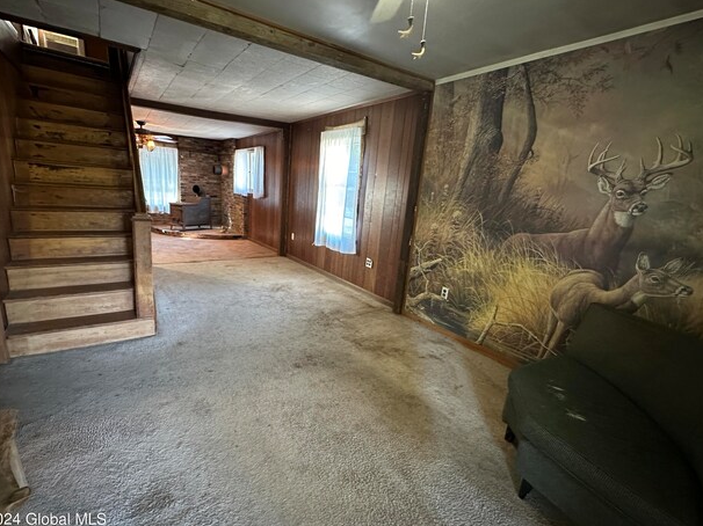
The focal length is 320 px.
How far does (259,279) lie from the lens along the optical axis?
177 inches

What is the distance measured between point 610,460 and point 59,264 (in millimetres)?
3570

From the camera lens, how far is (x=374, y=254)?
4036mm

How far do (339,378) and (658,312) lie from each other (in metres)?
2.00

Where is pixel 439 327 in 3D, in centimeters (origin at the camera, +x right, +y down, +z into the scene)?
(87, 65, 325)

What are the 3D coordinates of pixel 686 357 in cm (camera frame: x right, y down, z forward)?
(152, 43, 151)

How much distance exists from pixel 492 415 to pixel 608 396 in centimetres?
67

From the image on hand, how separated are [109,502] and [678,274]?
304cm

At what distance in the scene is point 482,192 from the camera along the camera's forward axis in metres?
2.81

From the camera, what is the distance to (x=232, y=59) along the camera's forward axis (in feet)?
9.33

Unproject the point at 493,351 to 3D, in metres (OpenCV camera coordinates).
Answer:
(1.20, 0.76, 2.78)

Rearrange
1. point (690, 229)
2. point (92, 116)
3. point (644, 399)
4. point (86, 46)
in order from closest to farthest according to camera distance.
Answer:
point (644, 399), point (690, 229), point (92, 116), point (86, 46)

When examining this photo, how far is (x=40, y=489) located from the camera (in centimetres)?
130

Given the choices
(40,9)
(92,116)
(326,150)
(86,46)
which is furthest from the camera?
(86,46)

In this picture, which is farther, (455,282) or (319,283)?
(319,283)

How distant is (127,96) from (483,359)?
4441 mm

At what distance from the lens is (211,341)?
267 cm

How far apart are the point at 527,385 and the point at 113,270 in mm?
3165

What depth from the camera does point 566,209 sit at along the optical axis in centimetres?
231

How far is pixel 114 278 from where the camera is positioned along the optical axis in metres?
2.76

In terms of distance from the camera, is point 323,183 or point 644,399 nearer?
point 644,399

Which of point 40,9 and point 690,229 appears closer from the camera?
point 690,229

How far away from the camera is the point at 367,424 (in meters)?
1.86
